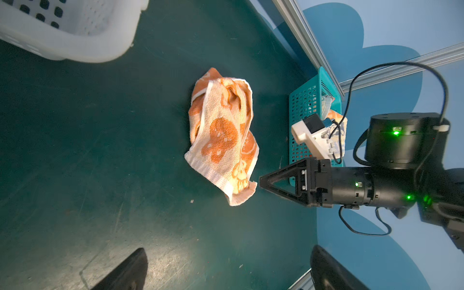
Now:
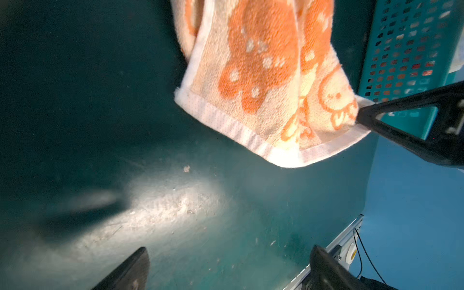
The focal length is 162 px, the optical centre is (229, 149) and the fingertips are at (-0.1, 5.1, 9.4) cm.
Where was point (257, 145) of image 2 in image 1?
[218, 179]
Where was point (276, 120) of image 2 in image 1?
[229, 164]
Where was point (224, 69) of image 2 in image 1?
[205, 143]
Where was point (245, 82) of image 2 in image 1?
[214, 147]
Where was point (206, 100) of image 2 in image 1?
[194, 155]
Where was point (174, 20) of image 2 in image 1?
[189, 131]
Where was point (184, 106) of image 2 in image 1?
[186, 158]
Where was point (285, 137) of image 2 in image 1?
[233, 175]
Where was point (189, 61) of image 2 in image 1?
[193, 143]
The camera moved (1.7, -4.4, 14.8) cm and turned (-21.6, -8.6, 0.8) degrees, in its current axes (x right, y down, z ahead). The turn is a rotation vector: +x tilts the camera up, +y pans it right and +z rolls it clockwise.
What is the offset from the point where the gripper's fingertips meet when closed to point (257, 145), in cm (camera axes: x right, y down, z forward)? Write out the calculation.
In image 1: (218, 179)
Lens distortion: small, but non-square pixels can throw off triangulation
Depth by eye ≈ 12.2 cm
Right of the camera = (x - centre x) · depth / focal length = (257 - 229) · 12.2 / 162 = 2.1 cm
Down from the camera = (y - centre y) · depth / focal length = (145 - 149) · 12.2 / 162 = -0.3 cm
Offset = (right, down, depth) - fingertips = (2.1, -0.3, 12.2) - (-0.1, 5.1, 9.4) = (2.2, -5.4, 2.8) cm
Between the fingers? no
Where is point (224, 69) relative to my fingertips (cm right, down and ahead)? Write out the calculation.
In image 1: (205, 143)
Lens distortion: small, but non-square pixels can throw off triangulation
Depth by eye ≈ 10.6 cm
Right of the camera ≈ -0.4 cm
Down from the camera ≈ -4.9 cm
Offset = (right, down, depth) - fingertips = (-0.4, -4.9, 10.6) - (-0.1, 5.1, 9.4) = (-0.3, -10.0, 1.2) cm
Between the fingers? no
